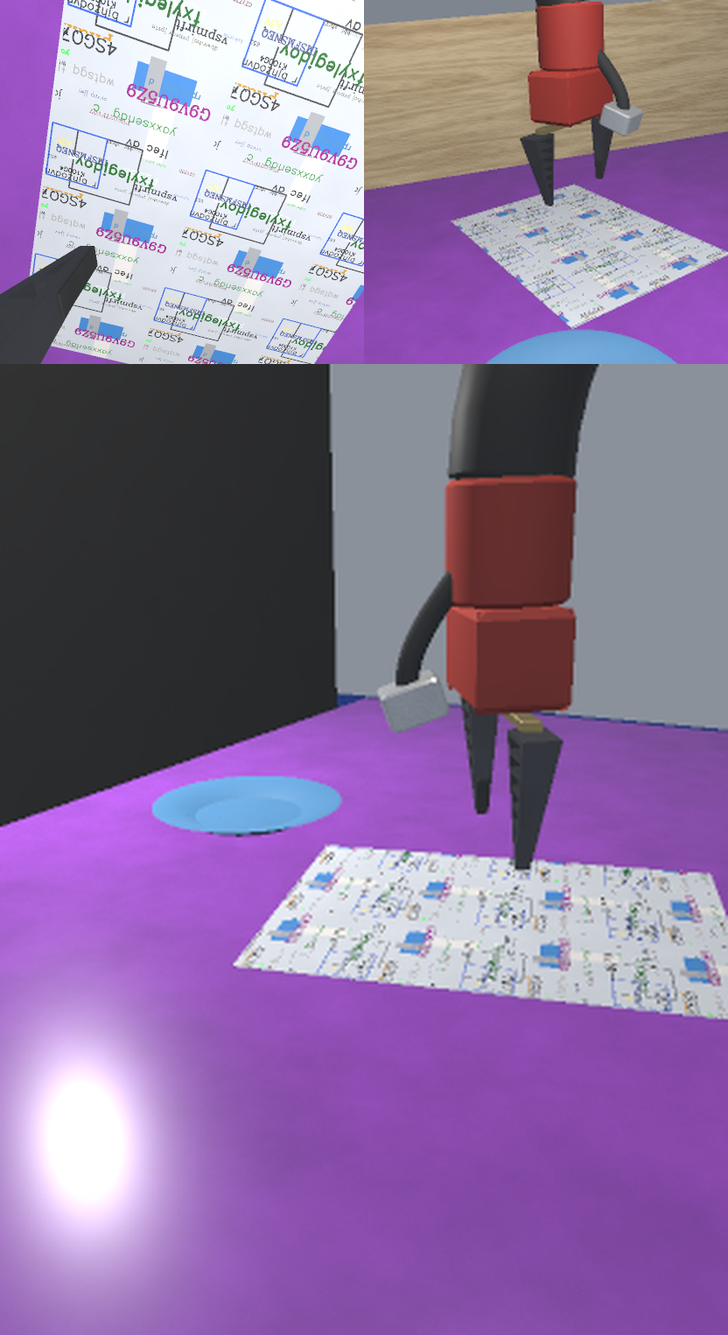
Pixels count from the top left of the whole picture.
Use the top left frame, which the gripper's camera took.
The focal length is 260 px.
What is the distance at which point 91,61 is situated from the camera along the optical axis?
0.127 metres

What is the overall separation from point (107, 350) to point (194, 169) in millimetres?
152

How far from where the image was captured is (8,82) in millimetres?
133

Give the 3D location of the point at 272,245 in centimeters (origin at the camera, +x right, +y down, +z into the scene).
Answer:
(5.6, 3.9, 15.4)

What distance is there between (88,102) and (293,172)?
115 mm

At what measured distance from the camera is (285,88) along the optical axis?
0.125 m

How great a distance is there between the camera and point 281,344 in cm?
17.9

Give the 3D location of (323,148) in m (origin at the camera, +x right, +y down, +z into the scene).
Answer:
(0.076, -0.018, 0.133)

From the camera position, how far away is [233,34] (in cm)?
11.9

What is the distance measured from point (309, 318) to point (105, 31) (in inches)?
8.29

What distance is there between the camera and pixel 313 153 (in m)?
0.134

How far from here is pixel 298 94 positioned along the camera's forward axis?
12.5cm

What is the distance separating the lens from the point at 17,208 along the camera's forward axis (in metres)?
0.156

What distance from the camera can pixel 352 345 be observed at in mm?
176

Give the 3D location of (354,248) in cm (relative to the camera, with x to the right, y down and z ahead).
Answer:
(10.6, 4.1, 15.1)

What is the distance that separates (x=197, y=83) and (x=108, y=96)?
0.045 m
